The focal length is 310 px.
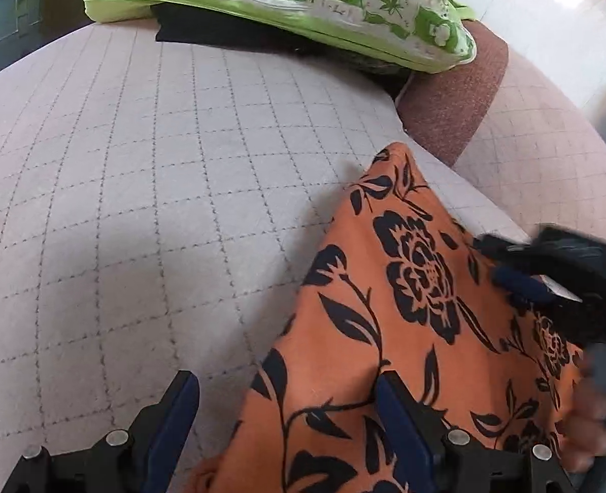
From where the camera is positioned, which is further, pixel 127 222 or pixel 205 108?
pixel 205 108

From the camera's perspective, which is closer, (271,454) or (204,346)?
(271,454)

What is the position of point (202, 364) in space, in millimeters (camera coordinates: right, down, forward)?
(-45, 52, 126)

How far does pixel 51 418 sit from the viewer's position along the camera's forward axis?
85mm

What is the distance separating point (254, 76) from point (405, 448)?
13.51 inches

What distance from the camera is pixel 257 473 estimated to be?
0.263 ft

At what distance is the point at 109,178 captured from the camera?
17.0 cm

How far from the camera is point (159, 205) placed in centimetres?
17.0

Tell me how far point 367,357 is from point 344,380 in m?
0.015

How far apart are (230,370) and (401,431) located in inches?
3.15

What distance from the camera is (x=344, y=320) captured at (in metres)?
0.124

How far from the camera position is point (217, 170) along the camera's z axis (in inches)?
7.97

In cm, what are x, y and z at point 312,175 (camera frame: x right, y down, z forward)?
(0.7, -5.3, 23.2)

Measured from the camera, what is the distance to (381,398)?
0.101 metres

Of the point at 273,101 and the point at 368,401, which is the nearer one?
the point at 368,401

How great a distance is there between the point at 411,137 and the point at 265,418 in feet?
1.312

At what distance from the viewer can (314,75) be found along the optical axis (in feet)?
1.132

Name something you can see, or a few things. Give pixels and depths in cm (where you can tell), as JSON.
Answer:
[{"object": "brown strip", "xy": [453, 97], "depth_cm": 34.4}, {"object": "sofa", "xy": [82, 199], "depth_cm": 15.5}, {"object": "cloth", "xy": [388, 352]}]
